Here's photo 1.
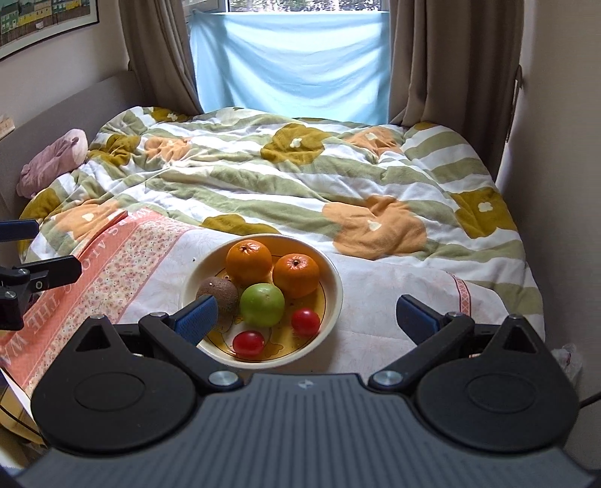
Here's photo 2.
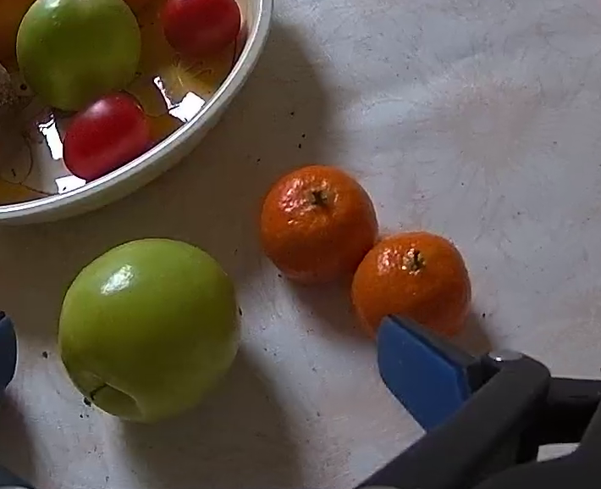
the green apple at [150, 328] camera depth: 0.166 m
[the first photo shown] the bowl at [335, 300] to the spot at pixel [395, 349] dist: 0.093 m
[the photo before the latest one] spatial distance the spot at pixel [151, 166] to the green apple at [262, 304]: 0.999 m
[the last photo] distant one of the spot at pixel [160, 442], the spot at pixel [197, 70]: The spot at pixel [197, 70]
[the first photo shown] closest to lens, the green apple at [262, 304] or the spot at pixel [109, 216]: The green apple at [262, 304]
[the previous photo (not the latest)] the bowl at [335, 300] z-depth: 0.317 m
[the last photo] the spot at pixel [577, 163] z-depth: 0.233 m
